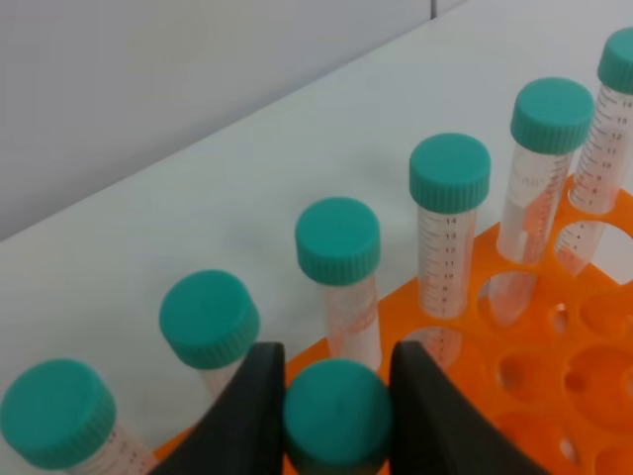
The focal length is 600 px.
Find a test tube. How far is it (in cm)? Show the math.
Position in the image: (336, 427)
Endpoints: (284, 417), (391, 417)
Size in the image = 391 − 284 = 107 px
True size ≈ 1.8 cm
Depth = focal length × true size / size in the image = 600 × 1.8 / 107 = 10.1 cm
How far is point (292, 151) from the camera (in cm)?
39.7
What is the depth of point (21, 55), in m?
0.348
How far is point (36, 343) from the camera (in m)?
0.306
